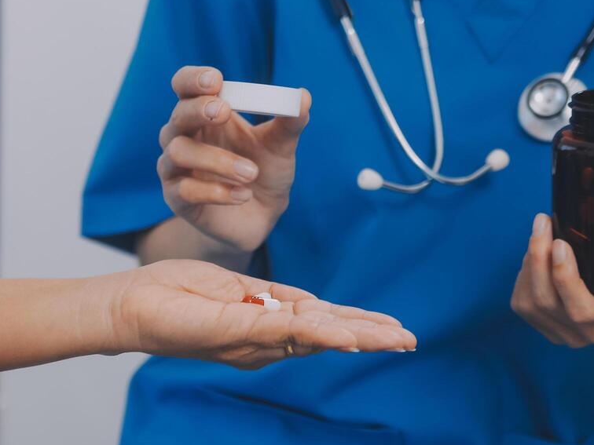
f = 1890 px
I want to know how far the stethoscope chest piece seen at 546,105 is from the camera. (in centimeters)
It's 118.9 cm away.
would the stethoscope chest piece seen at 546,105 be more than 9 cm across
no
